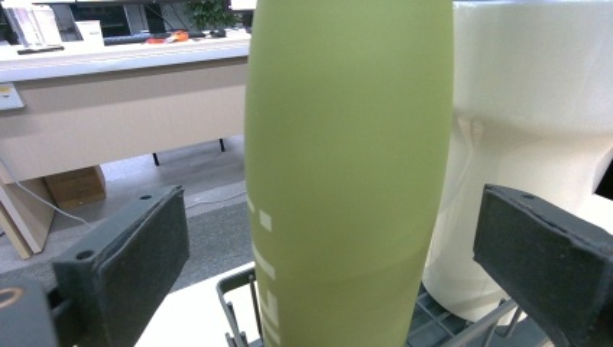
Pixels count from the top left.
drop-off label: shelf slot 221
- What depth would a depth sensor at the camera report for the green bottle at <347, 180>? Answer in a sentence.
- The photo places the green bottle at <347, 180> at a depth of 8.3 cm.
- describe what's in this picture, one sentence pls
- A green bottle with white markings stands in a dark wire rack between two black gripper fingers, with a white container beside it and an office desk in the background.
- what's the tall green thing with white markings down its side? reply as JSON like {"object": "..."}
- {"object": "bottle"}
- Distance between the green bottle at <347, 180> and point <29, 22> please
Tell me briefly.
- Straight-line distance, the green bottle at <347, 180> to point <29, 22>: 156.8 cm.
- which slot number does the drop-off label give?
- shelf slot 221
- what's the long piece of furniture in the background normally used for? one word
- working
